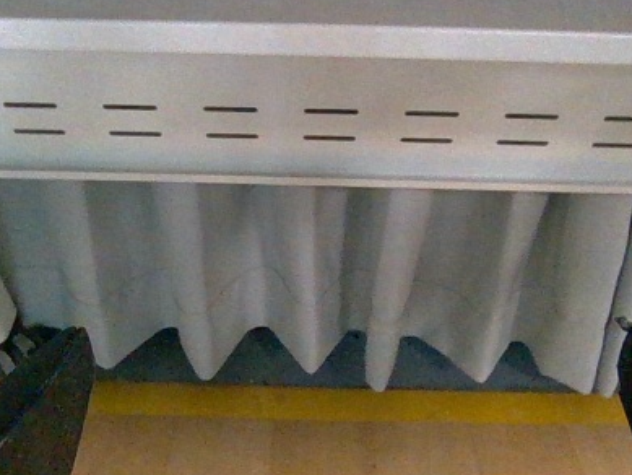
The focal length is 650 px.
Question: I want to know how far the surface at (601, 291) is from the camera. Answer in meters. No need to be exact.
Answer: The distance between the lens and the surface at (601, 291) is 0.73 meters.

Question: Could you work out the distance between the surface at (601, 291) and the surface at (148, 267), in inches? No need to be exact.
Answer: The actual distance between the surface at (601, 291) and the surface at (148, 267) is close to 21 inches.

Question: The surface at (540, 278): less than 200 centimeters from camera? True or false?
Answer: True.

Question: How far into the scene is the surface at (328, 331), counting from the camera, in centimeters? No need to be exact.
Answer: Along the camera's viewing axis, the surface at (328, 331) is 82 centimeters out.

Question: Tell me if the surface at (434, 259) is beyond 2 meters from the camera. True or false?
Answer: False.

